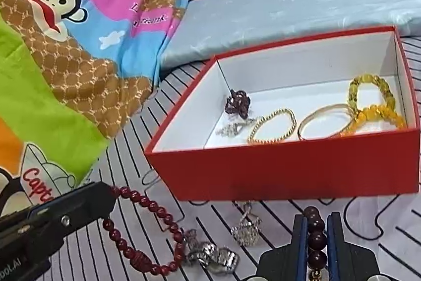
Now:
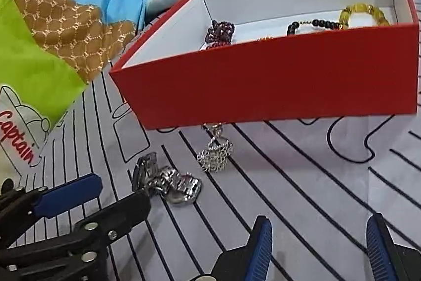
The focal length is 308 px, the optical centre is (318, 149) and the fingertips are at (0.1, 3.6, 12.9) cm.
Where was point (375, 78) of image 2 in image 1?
[382, 169]
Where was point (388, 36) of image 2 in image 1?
[393, 139]
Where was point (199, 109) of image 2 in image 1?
[228, 188]
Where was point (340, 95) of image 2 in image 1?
[353, 180]
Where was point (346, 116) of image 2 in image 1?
[359, 197]
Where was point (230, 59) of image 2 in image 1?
[255, 156]
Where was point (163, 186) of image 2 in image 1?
[205, 258]
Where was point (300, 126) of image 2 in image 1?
[319, 206]
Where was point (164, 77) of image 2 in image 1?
[195, 164]
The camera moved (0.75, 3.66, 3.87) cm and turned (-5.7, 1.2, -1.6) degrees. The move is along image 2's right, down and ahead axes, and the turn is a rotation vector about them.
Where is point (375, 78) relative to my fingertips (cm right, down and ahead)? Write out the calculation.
Match in image 1: (382, 169)
Lens distortion: small
Without the rotation = (382, 169) rotated by (5.7, -1.2, 1.6) degrees = (375, 140)
Disparity in y = 140 - 78 = 62 px
Pixels from centre = 140 - 149 = -9 px
Depth = (focal length · move down - pixels from centre · move ahead) / disparity = (308 · 3.66 - (-9) · 3.87) / 62 = (1127.28 - (-34.83)) / 62 = 1162.11 / 62 = 18.7 cm
Right of the camera ≈ 3.6 cm
Down from the camera ≈ -4.5 cm
Offset = (right, down, depth) - fingertips = (3.6, -4.5, 18.7) - (0.1, 3.6, 12.9) = (3.5, -8.1, 5.8) cm
Between the fingers? no
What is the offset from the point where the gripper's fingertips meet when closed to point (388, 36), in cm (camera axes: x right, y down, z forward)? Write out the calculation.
Match in image 1: (393, 139)
Lens distortion: too large to triangulate
Depth ≈ 15.6 cm
Right of the camera ≈ 3.8 cm
Down from the camera ≈ -6.1 cm
Offset = (right, down, depth) - fingertips = (3.8, -6.1, 15.6) - (0.1, 3.6, 12.9) = (3.7, -9.7, 2.7) cm
Between the fingers? no
